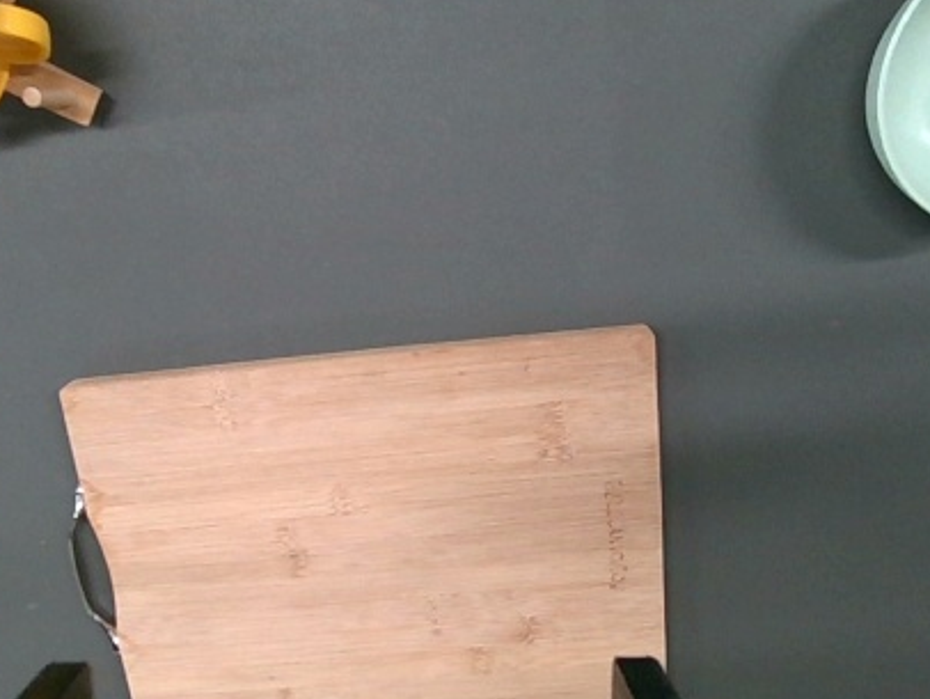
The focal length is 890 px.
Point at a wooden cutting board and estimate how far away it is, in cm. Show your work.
Location: (392, 537)
Opposite edges: (109, 566), (661, 515)
Size in the image = √((661 − 109)² + (566 − 515)²) = 554 px
True size ≈ 32.5 cm
Distance from the camera = focal length × true size ÷ size in the image = 890 × 32.5 ÷ 554 = 52.2 cm
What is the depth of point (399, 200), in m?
0.474
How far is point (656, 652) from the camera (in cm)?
52.9
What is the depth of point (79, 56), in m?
0.461
